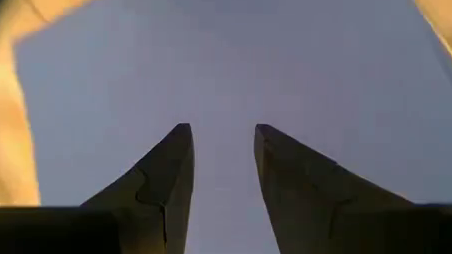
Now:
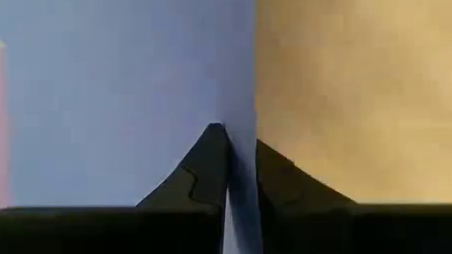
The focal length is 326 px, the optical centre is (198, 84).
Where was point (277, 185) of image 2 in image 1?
on the gripper
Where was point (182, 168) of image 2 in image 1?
on the gripper
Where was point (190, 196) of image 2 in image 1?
on the gripper
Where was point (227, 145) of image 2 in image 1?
on the gripper
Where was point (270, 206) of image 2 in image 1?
on the gripper
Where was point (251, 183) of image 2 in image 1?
on the gripper
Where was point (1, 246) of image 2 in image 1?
on the gripper
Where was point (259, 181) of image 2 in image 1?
on the gripper
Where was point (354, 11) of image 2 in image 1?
out of view
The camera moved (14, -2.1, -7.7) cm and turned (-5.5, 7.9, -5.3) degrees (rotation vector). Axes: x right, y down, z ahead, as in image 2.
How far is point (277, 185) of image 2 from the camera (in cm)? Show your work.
In image 1: it moves with the camera, so can't triangulate
Estimated depth ≈ 6.5 cm
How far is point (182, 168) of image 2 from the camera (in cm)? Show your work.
In image 1: it moves with the camera, so can't triangulate
Estimated depth ≈ 7.2 cm
